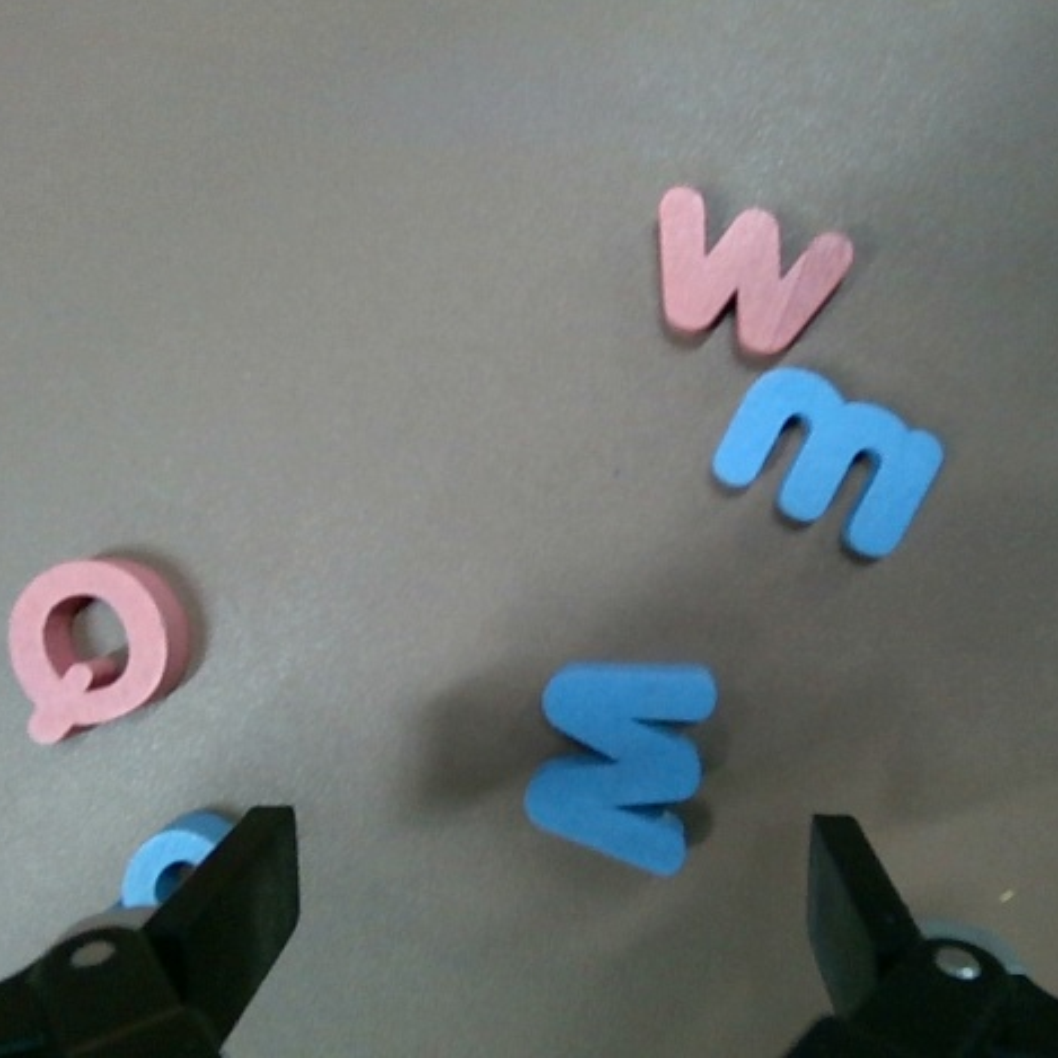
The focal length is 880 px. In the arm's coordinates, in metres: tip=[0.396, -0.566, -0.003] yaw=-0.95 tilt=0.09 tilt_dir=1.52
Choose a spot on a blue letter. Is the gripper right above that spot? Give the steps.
Blue letter: at (844, 431)
Spot straight below the gripper: (559, 843)
Gap right in the image ≈ 0.054 m
Gap up in the image ≈ 0.078 m
Image right, in the arm's axes = (cos(yaw), sin(yaw)) = (cos(-0.95), sin(-0.95)) = (0.582, -0.813)
Image up, in the arm's axes = (-sin(yaw), cos(yaw)) = (0.813, 0.582)
Move = gap right × image right + gap up × image up = 0.054 × (0.582, -0.813) + 0.078 × (0.813, 0.582) = (0.095, 0.001) m
Target = tip + move = (0.396, -0.566) + (0.095, 0.001) = (0.491, -0.565) m
Length of the move = √(0.095² + 0.001²) = 0.095 m
Lined up (within 0.02 m)? 0.095 ≥ 0.02, so no
